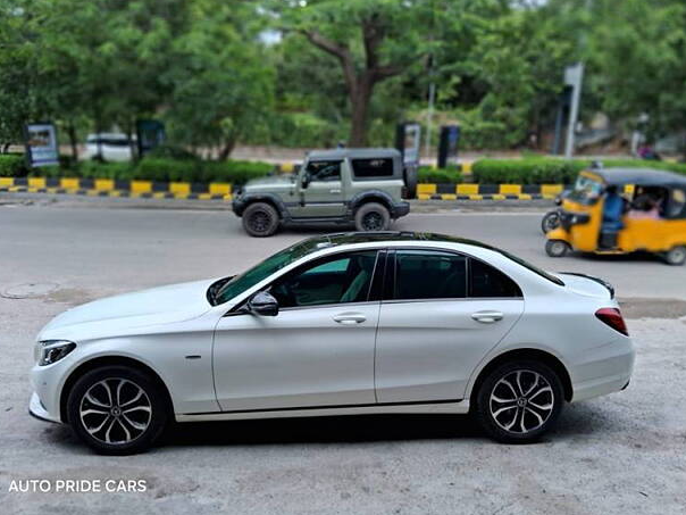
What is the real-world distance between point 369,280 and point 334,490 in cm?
143

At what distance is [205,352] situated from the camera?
4.47 metres

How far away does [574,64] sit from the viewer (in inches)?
1088

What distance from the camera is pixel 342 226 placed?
547 inches

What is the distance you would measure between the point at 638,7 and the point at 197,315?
20.7 m

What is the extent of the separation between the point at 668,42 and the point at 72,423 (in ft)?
70.1

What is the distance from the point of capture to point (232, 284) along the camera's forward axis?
509 cm

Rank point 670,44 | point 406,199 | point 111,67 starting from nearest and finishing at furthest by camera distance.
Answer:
point 406,199 < point 111,67 < point 670,44

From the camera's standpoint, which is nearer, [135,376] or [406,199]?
[135,376]

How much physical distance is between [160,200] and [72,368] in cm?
1393

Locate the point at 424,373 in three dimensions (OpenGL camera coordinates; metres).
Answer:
(0.57, -0.81, -4.64)

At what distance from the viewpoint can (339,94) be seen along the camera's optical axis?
105ft

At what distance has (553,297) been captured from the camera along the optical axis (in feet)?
15.7

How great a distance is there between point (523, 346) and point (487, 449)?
78 cm

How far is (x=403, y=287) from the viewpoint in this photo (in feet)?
15.5

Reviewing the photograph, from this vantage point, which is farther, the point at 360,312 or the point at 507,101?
the point at 507,101

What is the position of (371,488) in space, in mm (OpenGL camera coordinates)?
(182, -1452, -4175)

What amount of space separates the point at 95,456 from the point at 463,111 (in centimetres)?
3292

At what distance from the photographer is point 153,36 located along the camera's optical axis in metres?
16.5

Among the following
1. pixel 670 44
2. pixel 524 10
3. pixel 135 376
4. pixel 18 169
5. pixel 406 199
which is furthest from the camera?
pixel 524 10

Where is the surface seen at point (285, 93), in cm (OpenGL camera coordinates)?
(-280, 798, -3228)

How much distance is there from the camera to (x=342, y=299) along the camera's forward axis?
15.4ft

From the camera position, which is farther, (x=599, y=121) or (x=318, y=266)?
(x=599, y=121)
